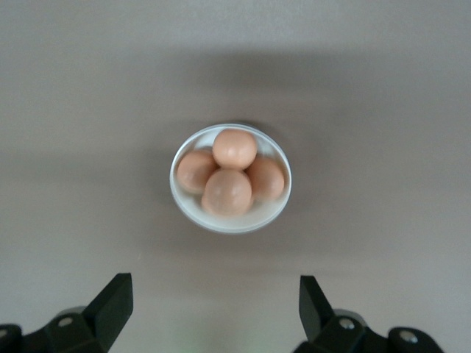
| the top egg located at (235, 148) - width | 41 millimetres |
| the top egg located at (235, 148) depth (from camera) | 259 millimetres |
